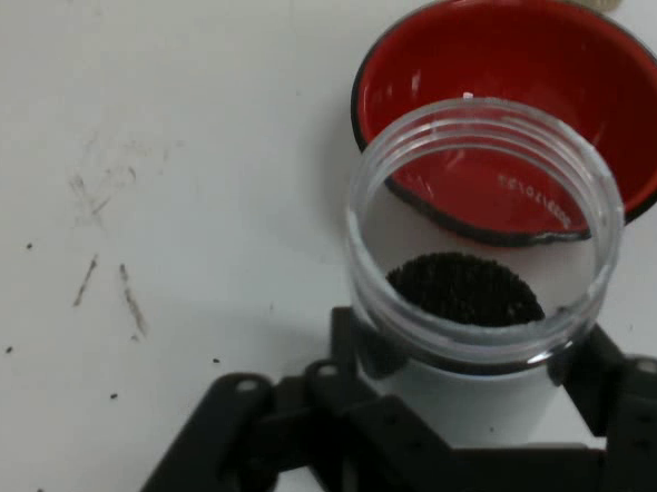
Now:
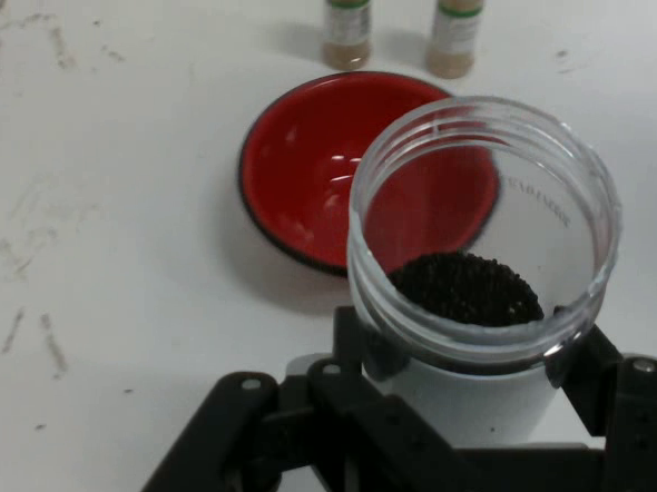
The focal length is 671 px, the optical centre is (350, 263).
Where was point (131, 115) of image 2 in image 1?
[223, 42]
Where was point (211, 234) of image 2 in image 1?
[311, 181]
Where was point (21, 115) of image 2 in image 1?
[101, 38]
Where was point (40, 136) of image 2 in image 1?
[121, 62]
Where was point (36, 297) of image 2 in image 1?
[112, 244]
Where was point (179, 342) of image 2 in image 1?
[273, 305]
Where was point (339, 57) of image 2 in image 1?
out of view
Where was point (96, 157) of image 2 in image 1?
[182, 88]
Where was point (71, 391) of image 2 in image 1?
[149, 355]
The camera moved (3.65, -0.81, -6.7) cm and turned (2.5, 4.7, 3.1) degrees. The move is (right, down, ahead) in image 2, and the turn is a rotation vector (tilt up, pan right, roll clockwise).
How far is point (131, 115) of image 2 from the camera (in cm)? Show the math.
In image 1: (223, 42)
Lens distortion: small
Corrected for the turn = (223, 42) rotated by (-2.5, -4.7, -3.1) degrees = (156, 79)
Disparity in y = 79 − 115 = -36 px
Pixels from centre = 79 − 263 = -184 px
Depth = (focal length × move down − pixels from centre × move ahead) ÷ disparity = (671 × (-0.81) − (-184) × (-6.7)) ÷ (-36) = (-543.51 − 1232.8) ÷ (-36) = -1776.31 ÷ (-36) = 49.3 cm
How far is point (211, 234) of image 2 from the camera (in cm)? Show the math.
In image 1: (311, 181)
Lens distortion: small
Corrected for the turn = (311, 181) rotated by (-2.5, -4.7, -3.1) degrees = (252, 214)
Disparity in x = 252 − 211 = 41 px
Pixels from centre = 252 − 350 = -98 px
Depth = (focal length × move right − pixels from centre × move ahead) ÷ disparity = (671 × 3.65 − (-98) × (-6.7)) ÷ 41 = (2449.15 − 656.6) ÷ 41 = 1792.55 ÷ 41 = 43.7 cm
